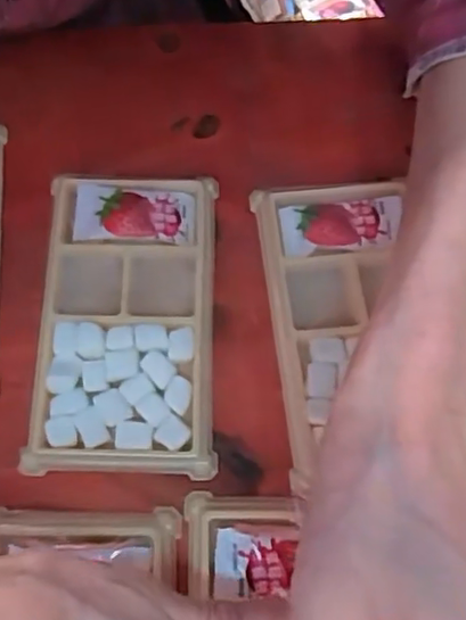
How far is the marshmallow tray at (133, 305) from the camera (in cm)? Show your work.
Endpoints: (122, 179), (117, 472)
Actual span ~ 13.0 cm
Span in the image = sqrt((122 - 117)**2 + (472 - 179)**2) = 293 px
Focal length ~ 660 px
Depth = focal length * actual span / span in the image = 660 * 13.0 / 293 = 29.3 cm
